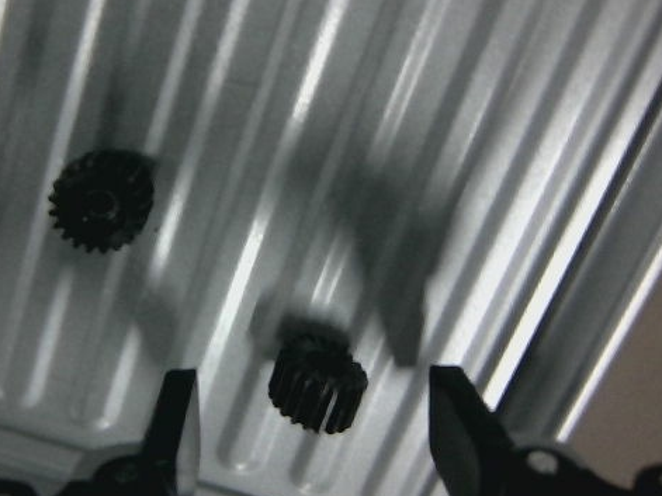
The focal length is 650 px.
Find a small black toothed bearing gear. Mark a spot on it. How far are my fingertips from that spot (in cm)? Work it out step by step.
Where the fingertips would meet: pixel (313, 407), depth ≈ 16.0 cm
Small black toothed bearing gear: pixel (100, 198), depth ≈ 14.2 cm
Ahead = object depth - fingertip depth = 14.2 - 16.0 = -1.8 cm
Right of the fingertips ≈ -4.8 cm
Down from the fingertips ≈ -5.2 cm
Total distance = sqrt(ahead^2 + right^2 + down^2) = sqrt((-1.8)^2 + (-4.8)^2 + (-5.2)^2) = 7.3 cm
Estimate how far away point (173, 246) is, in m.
0.15
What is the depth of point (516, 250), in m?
0.15
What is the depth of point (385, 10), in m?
0.14
